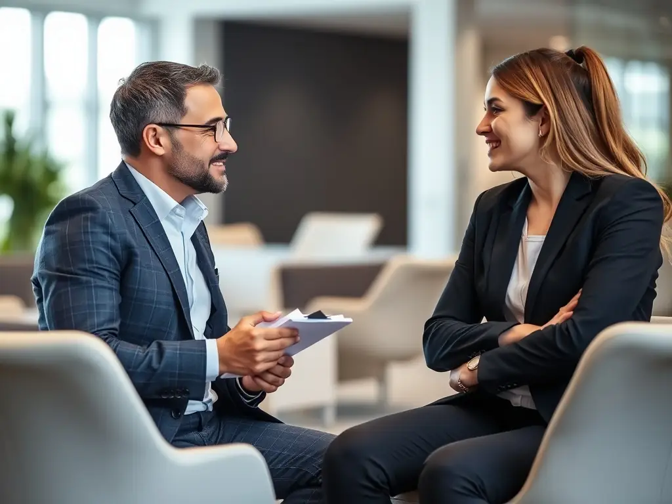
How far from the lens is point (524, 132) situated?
2148 mm

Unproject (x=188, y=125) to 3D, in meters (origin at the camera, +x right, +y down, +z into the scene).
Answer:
(-0.32, -0.27, 2.13)

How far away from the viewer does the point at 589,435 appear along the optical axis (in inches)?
67.1

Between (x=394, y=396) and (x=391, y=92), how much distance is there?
29.2ft

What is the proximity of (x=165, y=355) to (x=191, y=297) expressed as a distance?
288mm

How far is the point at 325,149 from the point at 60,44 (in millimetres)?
3911

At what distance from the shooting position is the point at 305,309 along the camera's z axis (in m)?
5.80

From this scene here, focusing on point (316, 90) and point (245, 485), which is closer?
point (245, 485)

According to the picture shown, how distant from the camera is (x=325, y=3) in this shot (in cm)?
1098

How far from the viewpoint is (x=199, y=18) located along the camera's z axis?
1209 cm

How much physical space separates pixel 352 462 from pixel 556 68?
3.06ft

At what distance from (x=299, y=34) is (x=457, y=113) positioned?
4.00 meters

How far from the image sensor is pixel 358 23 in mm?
13031

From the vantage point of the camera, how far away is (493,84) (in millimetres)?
2182

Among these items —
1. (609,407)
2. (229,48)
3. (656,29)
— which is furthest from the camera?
(229,48)

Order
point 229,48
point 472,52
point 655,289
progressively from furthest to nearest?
1. point 229,48
2. point 472,52
3. point 655,289

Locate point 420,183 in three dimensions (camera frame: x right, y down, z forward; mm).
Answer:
(881, -711, 10336)

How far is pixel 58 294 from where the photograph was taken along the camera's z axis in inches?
73.4

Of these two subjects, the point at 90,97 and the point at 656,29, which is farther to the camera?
the point at 90,97

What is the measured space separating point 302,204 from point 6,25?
450 centimetres

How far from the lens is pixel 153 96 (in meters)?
2.12

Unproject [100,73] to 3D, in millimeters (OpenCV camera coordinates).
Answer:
(-2772, -2107, 11742)

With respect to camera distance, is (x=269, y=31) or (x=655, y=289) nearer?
(x=655, y=289)
